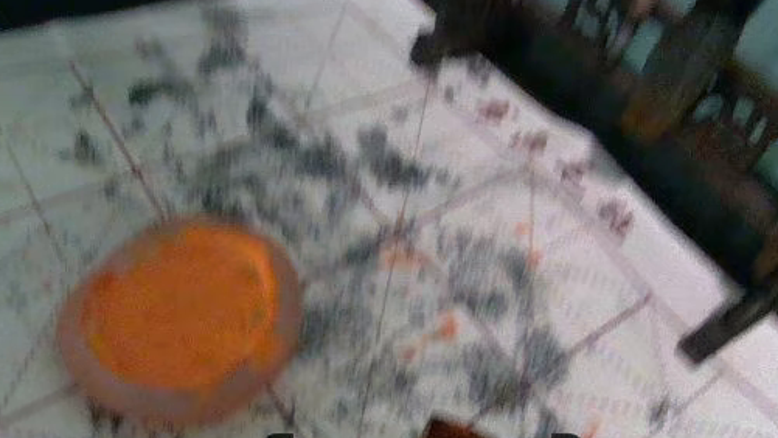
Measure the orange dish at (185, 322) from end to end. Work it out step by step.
True size ~ 9.9 cm
Opposite edges: (103, 405), (268, 240)
Size in the image = sqrt((268 - 103)**2 + (405 - 240)**2) = 233 px
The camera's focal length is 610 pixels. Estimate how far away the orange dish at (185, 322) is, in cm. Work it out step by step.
Distance = focal length * true size / size in the image = 610 * 9.9 / 233 = 25.9 cm
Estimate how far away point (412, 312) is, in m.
0.292
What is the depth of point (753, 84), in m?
0.281
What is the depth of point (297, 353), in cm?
27.2
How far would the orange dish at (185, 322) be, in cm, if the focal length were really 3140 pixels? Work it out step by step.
Distance = focal length * true size / size in the image = 3140 * 9.9 / 233 = 133.4 cm
